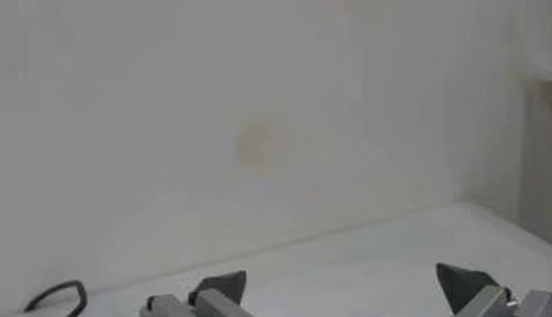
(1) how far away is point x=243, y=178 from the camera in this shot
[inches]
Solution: I'd estimate 23.8 inches.
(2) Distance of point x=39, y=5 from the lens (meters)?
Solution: I'd say 0.545 meters.
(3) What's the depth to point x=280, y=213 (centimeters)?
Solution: Somewhere near 61.8 centimeters.
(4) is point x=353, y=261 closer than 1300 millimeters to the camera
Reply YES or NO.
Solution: YES.
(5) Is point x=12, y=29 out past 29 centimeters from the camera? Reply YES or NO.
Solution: YES.
